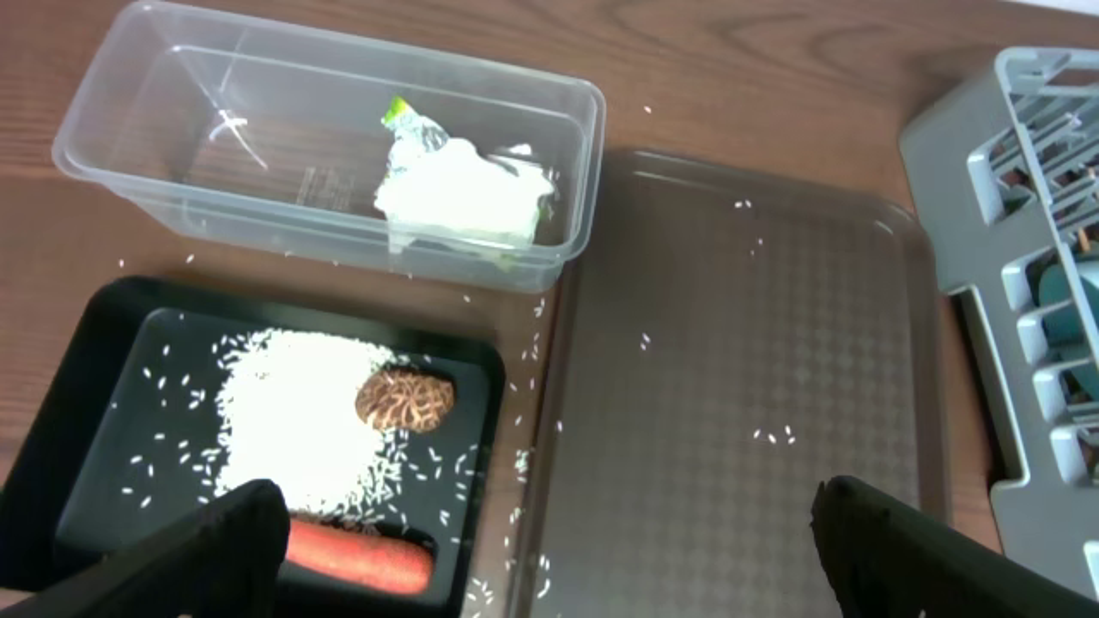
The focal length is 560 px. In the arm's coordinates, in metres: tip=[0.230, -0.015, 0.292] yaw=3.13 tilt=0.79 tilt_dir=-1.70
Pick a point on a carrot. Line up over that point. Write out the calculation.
Carrot: pixel (380, 563)
Where the gripper would land: (498, 502)
Gap right in the picture: about -0.071 m
Gap up in the picture: about -0.036 m
Picture right, in the arm's axes = (cos(yaw), sin(yaw)) = (cos(3.13), sin(3.13)) = (-1.000, 0.012)
Picture up, in the arm's axes = (-sin(yaw), cos(yaw)) = (-0.012, -1.000)
Move = gap right * picture right + gap up * picture up = -0.071 * (-1.000, 0.012) + (-0.036) * (-0.012, -1.000) = (0.071, 0.035) m
Goal = tip + move = (0.230, -0.015) + (0.071, 0.035) = (0.301, 0.020) m
Distance to move = sqrt(0.071^2 + 0.035^2) = 0.079 m
Lined up to begin with (within 0.02 m)? 0.079 >= 0.02, so no
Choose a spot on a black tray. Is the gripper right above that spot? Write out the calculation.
Black tray: pixel (71, 517)
Where the gripper would land: (498, 502)
Gap right in the picture: about -0.265 m
Gap up in the picture: about -0.012 m
Picture right, in the arm's axes = (cos(yaw), sin(yaw)) = (cos(3.13), sin(3.13)) = (-1.000, 0.012)
Picture up, in the arm's axes = (-sin(yaw), cos(yaw)) = (-0.012, -1.000)
Move = gap right * picture right + gap up * picture up = -0.265 * (-1.000, 0.012) + (-0.012) * (-0.012, -1.000) = (0.265, 0.009) m
Goal = tip + move = (0.230, -0.015) + (0.265, 0.009) = (0.495, -0.006) m
Distance to move = sqrt(0.265^2 + 0.009^2) = 0.265 m
Lined up (within 0.02 m)? 0.265 >= 0.02, so no
